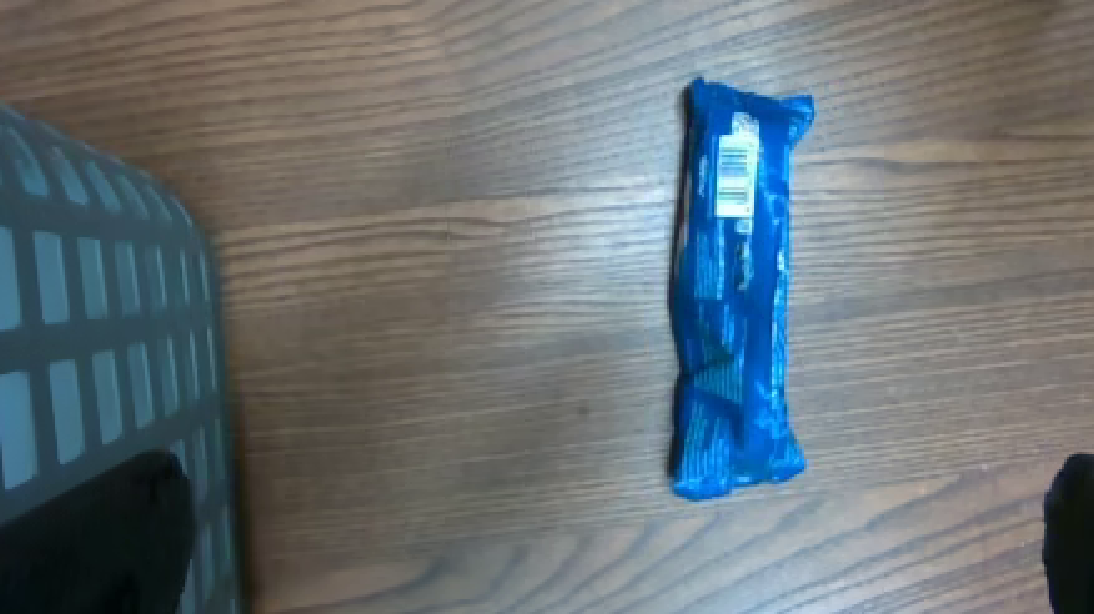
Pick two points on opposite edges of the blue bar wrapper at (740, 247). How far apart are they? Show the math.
Real size ~ 18.0 cm
Endpoints: (734, 484), (745, 92)
Size in pixels = sqrt((745 - 734)**2 + (484 - 92)**2) = 392 px
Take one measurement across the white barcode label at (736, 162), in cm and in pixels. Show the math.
Real size ~ 4.6 cm
Endpoints: (733, 215), (740, 115)
Size in pixels = sqrt((740 - 733)**2 + (215 - 115)**2) = 100 px
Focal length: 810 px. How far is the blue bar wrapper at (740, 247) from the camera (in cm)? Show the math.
Depth = focal length * real size / size in pixels = 810 * 18.0 / 392 = 37.2 cm
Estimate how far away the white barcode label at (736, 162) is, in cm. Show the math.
Depth = focal length * real size / size in pixels = 810 * 4.6 / 100 = 37.3 cm
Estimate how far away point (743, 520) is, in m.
0.39
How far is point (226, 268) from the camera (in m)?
0.38
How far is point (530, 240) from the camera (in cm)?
38.8
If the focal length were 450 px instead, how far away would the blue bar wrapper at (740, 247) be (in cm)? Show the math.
Depth = focal length * real size / size in pixels = 450 * 18.0 / 392 = 20.7 cm
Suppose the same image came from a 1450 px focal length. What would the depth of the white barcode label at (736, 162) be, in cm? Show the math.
Depth = focal length * real size / size in pixels = 1450 * 4.6 / 100 = 66.7 cm
